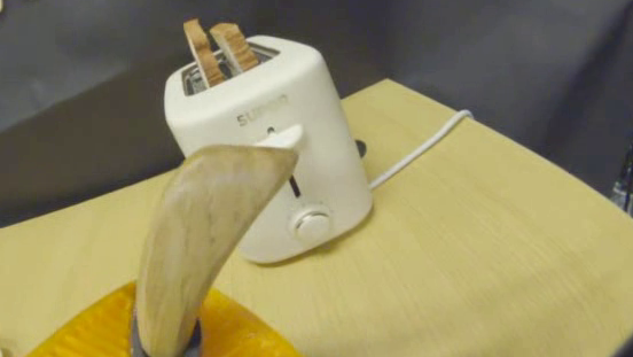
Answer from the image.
(1) checking depth order, the white toaster at pixel (330, 140) or the wooden spoon at pixel (205, 219) nearer the camera?
Solution: The wooden spoon
(2) How far is the point at (414, 121) from me, looking through this camera? (in cm) Round it. Don't use digits.
Solution: Forty-seven centimetres
(3) How far back from the lens is the point at (271, 110)? (in cm) Round it. Don't use digits.
Solution: Twenty-seven centimetres
(4) Taking depth into account, what's the distance between the wooden spoon at pixel (205, 219) and the white toaster at pixel (330, 140)? (in cm) Round it. Don't use digits.
Solution: Twenty-two centimetres
(5) Could you tell me how far apart the point at (385, 25) and the point at (227, 218) really are? (in cm) Round it. Don't use digits.
Solution: Forty-nine centimetres
(6) Can you tell how much farther the camera is from the point at (270, 45) than from the point at (227, 218)? (in cm) Round it. Don't use digits.
Solution: Twenty-four centimetres
(7) what's the real distance the point at (271, 110) to the point at (414, 121)
(in cm) Round it. Don't use digits.
Solution: Twenty-six centimetres
(8) What distance separates the point at (385, 25) from the camera? (in cm) Round it. Don't use digits.
Solution: Fifty centimetres
